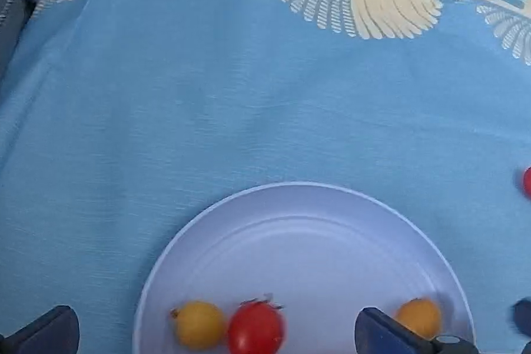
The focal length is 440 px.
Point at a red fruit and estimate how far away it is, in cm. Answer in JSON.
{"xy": [256, 326], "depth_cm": 21.6}
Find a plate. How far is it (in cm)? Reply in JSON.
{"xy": [328, 252], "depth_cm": 26.0}
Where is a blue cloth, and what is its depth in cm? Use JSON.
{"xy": [151, 103], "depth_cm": 31.4}
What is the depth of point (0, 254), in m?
0.237
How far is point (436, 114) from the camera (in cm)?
34.1
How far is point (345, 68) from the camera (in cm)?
35.4
